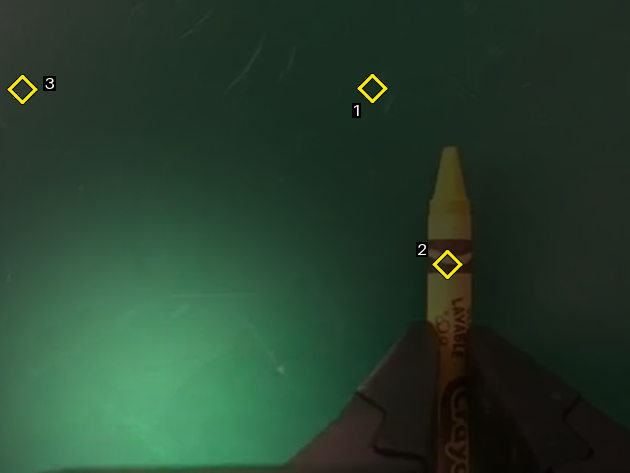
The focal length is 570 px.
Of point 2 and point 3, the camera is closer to point 2.
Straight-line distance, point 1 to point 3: 0.080 m.
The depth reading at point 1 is 0.119 m.
